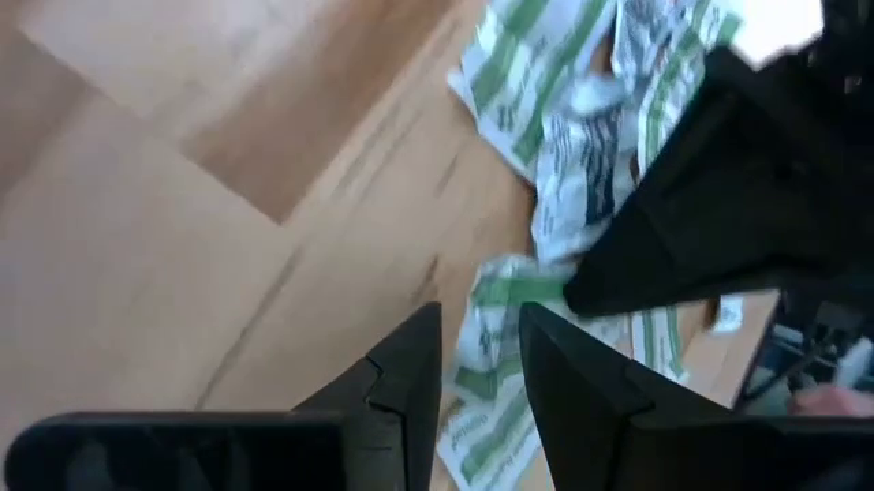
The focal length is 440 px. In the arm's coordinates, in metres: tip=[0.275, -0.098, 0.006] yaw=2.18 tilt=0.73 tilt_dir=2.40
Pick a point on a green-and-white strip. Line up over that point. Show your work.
Green-and-white strip: at (499, 285)
Where the gripper would land: (462, 319)
Offset right in the picture ≈ 0.012 m
Offset up in the picture ≈ 0.006 m
Picture right, in the arm's axes = (cos(yaw), sin(yaw)) = (cos(2.18), sin(2.18)) = (-0.572, 0.820)
Picture up, in the arm's axes = (-sin(yaw), cos(yaw)) = (-0.820, -0.572)
Move = offset right × picture right + offset up × picture up = 0.012 × (-0.572, 0.820) + 0.006 × (-0.820, -0.572) = (-0.012, 0.006) m
Target = tip + move = (0.275, -0.098) + (-0.012, 0.006) = (0.263, -0.092) m
Distance to move = √((-0.012)² + 0.006²) = 0.013 m
Already lined up (within 0.02 m)? 0.013 < 0.02, so yes
